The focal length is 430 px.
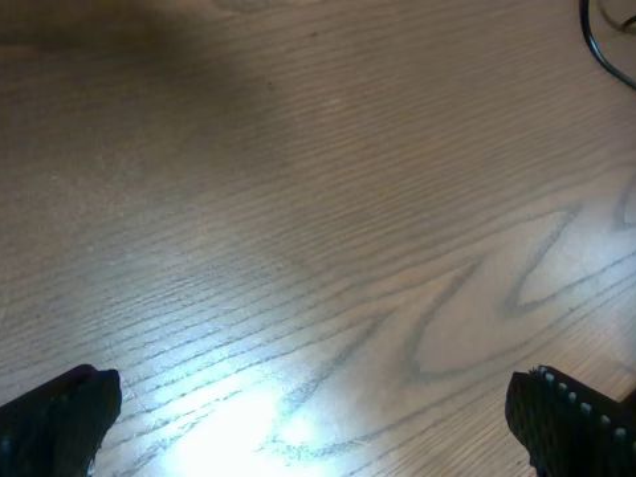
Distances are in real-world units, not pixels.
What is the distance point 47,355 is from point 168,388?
0.056 metres

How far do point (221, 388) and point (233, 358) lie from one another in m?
0.017

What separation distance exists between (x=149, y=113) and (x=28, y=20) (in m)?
0.057

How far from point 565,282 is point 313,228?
0.735ft

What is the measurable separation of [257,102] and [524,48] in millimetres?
203

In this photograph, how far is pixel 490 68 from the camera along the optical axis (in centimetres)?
28.7

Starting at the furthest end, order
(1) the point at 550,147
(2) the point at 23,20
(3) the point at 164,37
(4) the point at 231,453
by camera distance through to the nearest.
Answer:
1. (1) the point at 550,147
2. (4) the point at 231,453
3. (3) the point at 164,37
4. (2) the point at 23,20

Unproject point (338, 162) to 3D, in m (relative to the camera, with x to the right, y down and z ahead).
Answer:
(0.012, -0.043, 0.242)

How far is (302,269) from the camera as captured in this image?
9.34 inches

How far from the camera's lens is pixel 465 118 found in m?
0.281

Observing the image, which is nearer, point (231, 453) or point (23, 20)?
point (23, 20)

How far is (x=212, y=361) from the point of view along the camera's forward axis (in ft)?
0.718

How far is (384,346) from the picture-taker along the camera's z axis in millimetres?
265

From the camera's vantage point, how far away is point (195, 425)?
0.217 meters

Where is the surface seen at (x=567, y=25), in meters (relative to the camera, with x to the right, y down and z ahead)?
(0.186, -0.158, 0.318)

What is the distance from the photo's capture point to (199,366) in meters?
0.216

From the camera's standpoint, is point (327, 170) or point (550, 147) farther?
point (550, 147)

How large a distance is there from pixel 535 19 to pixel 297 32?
0.188 m

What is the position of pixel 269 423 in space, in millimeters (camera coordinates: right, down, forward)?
(-27, 101, 235)

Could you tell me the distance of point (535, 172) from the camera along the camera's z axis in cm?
31.4

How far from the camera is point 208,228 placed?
0.700 ft

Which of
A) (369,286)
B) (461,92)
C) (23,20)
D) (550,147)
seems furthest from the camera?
(550,147)

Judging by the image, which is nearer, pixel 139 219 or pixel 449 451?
pixel 139 219
